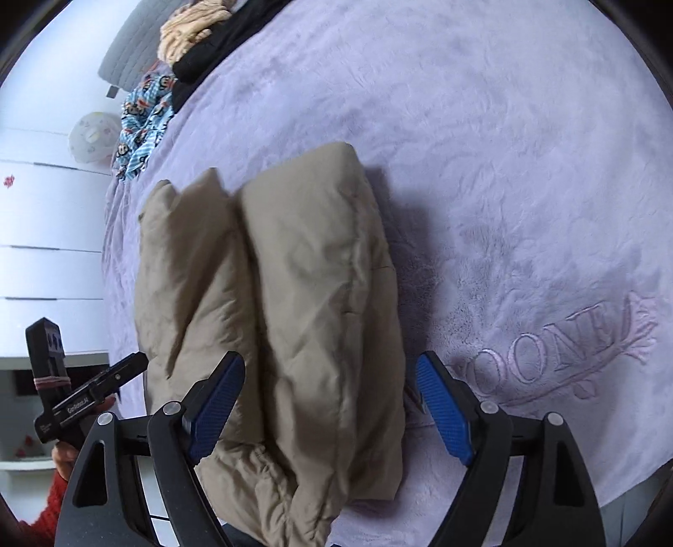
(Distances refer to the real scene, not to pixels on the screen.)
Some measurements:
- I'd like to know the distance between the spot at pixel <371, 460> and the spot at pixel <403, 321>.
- 9.0 cm.
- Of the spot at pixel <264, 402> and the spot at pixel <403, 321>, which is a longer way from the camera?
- The spot at pixel <403, 321>.
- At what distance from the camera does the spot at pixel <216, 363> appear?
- 12.7 cm.
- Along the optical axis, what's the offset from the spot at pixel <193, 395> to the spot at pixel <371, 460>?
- 4.7 cm.
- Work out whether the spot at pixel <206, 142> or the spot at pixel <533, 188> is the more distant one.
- The spot at pixel <206, 142>.
